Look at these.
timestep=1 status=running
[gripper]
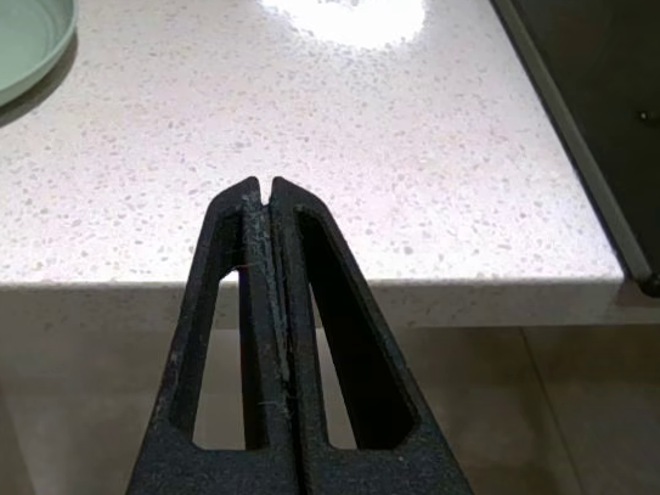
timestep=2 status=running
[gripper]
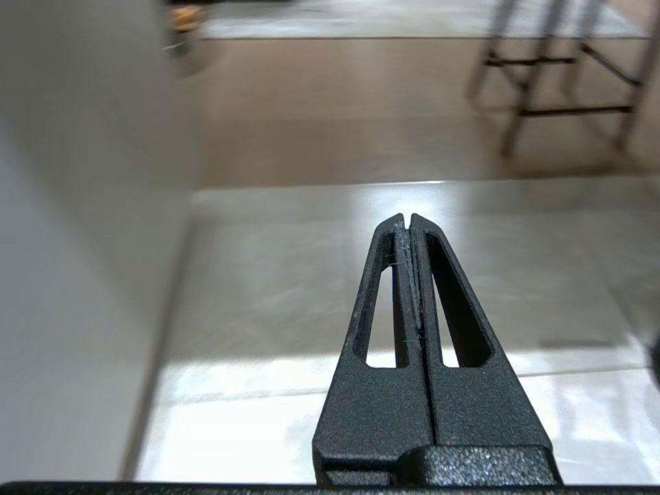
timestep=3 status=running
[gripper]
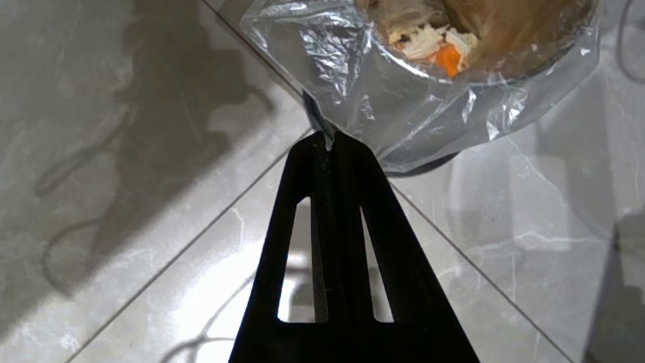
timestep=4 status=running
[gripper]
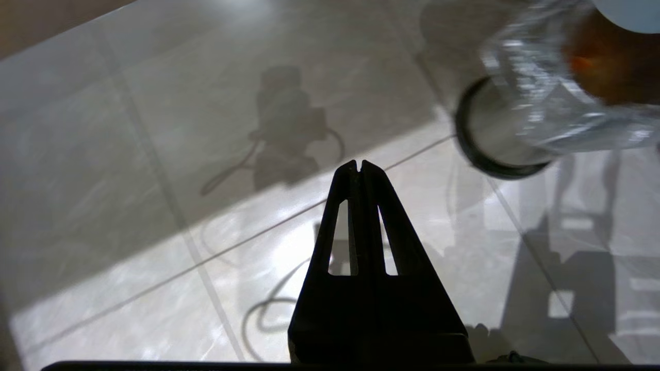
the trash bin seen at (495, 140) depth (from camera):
67 cm
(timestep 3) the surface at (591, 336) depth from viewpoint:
69 cm
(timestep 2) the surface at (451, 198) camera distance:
123 cm
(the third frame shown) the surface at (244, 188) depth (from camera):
69 cm
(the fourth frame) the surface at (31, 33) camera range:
73 cm
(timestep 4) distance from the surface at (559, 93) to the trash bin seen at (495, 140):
27 cm
